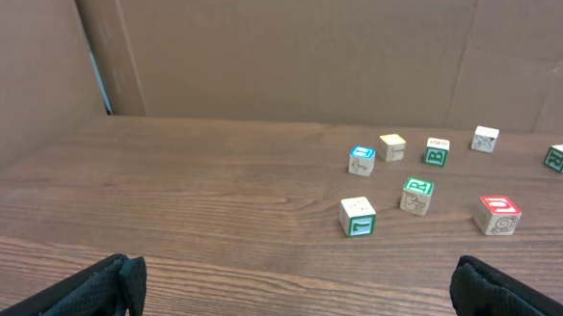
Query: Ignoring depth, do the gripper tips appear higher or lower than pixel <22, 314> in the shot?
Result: higher
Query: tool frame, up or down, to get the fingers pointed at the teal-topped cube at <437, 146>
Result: down
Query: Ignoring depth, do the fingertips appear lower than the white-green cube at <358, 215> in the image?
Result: yes
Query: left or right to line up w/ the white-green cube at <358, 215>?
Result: right
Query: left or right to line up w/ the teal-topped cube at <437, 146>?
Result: right
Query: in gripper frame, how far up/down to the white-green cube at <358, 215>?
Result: down: 12.4 cm
